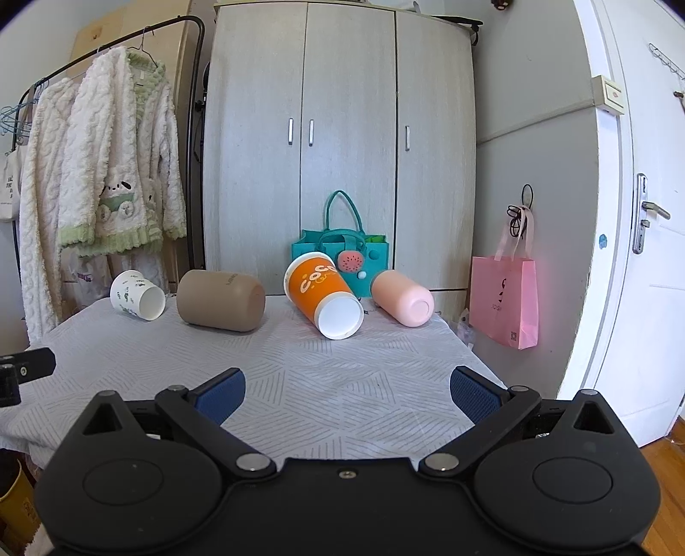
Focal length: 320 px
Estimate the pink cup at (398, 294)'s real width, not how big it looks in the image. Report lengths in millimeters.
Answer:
56 mm
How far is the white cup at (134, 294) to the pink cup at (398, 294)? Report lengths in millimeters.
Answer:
383 mm
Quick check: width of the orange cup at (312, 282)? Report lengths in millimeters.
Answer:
69 mm
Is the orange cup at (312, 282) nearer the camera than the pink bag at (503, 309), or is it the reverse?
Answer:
the orange cup
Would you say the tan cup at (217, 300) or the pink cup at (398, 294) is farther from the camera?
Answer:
the pink cup
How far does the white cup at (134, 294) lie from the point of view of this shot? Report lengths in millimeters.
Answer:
392 mm
